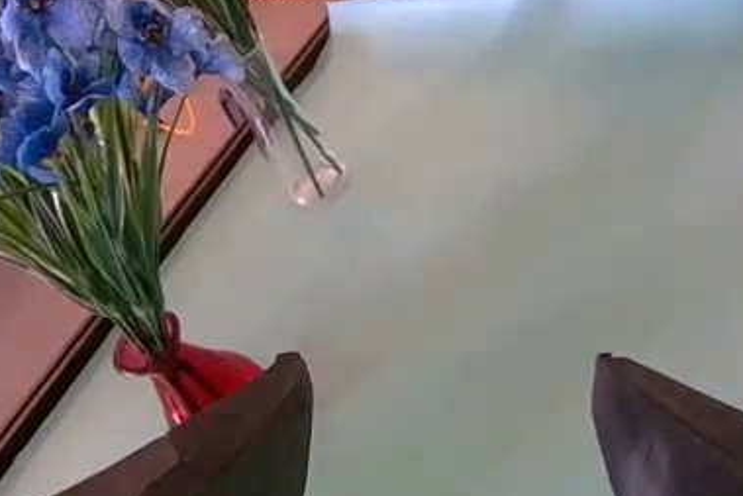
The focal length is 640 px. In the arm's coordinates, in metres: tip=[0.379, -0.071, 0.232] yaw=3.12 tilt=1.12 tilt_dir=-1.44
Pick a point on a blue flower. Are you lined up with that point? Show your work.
Blue flower: at (49, 10)
Going straight down, the gripper lands: below the picture
Offset right in the picture ≈ -0.112 m
Offset up in the picture ≈ 0.132 m
Picture right, in the arm's axes = (cos(yaw), sin(yaw)) = (cos(3.12), sin(3.12)) = (-1.000, 0.022)
Picture up, in the arm's axes = (-sin(yaw), cos(yaw)) = (-0.022, -1.000)
Move = offset right × picture right + offset up × picture up = -0.112 × (-1.000, 0.022) + 0.132 × (-0.022, -1.000) = (0.109, -0.134) m
New position = tip + move = (0.379, -0.071) + (0.109, -0.134) = (0.488, -0.205) m
Length of the move = √(0.109² + (-0.134)²) = 0.173 m
Lined up (within 0.02 m)? 0.173 ≥ 0.02, so no
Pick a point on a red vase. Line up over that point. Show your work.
Red vase: at (198, 373)
Going straight down, the gripper lands: below the picture
Offset right in the picture ≈ -0.189 m
Offset up in the picture ≈ 0.150 m
Picture right, in the arm's axes = (cos(yaw), sin(yaw)) = (cos(3.12), sin(3.12)) = (-1.000, 0.022)
Picture up, in the arm's axes = (-sin(yaw), cos(yaw)) = (-0.022, -1.000)
Move = offset right × picture right + offset up × picture up = -0.189 × (-1.000, 0.022) + 0.150 × (-0.022, -1.000) = (0.186, -0.154) m
New position = tip + move = (0.379, -0.071) + (0.186, -0.154) = (0.565, -0.225) m
Length of the move = √(0.186² + (-0.154)²) = 0.241 m
Lined up before the move (within 0.02 m)? 0.241 ≥ 0.02, so no
